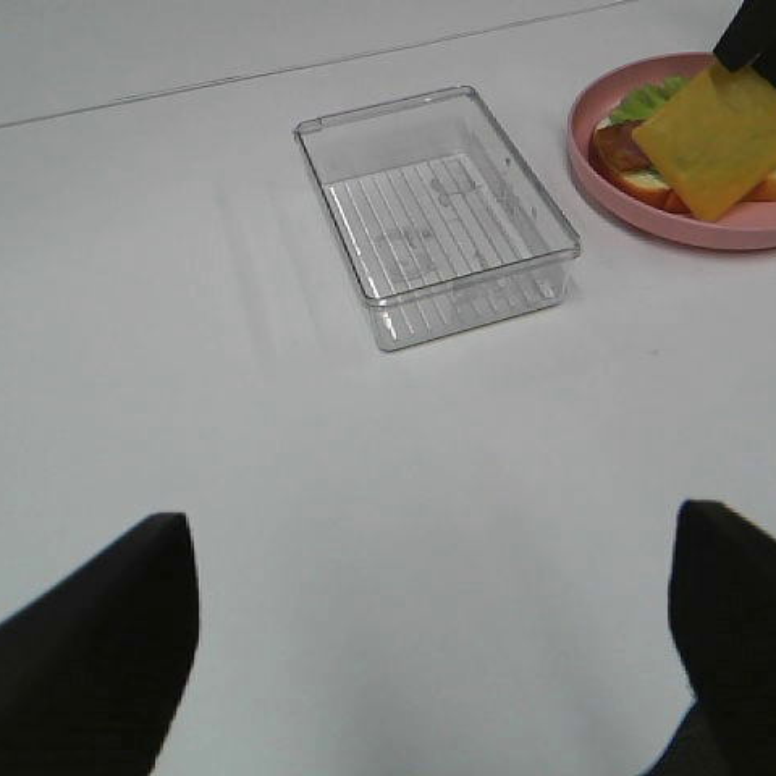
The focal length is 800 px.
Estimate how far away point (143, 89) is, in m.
0.679
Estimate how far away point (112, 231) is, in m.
0.557
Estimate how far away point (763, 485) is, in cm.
40.7
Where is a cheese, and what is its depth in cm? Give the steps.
Position in the image: (728, 128)
Opposite edges: (683, 89), (758, 180)
Size in pixels = √((758 - 683)² + (180 - 89)²) = 118 px
True size ≈ 7.8 cm
Depth = focal length · true size / size in pixels = 800 · 7.8 / 118 = 52.9 cm
